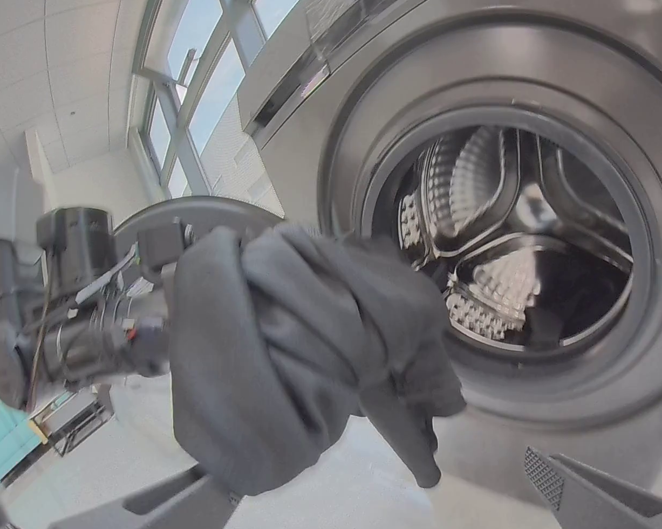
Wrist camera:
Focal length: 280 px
closest to cam between the point at (533, 204) and the point at (339, 166)?
The point at (339, 166)
Depth comparison between the point at (563, 501) and the point at (186, 243): which is farther?
The point at (186, 243)
closer one? the point at (616, 350) / the point at (385, 287)
The point at (385, 287)
distance from camera to the point at (231, 154)?
2.012 meters
The point at (339, 166) is how far from the point at (231, 154)?
1.961 meters
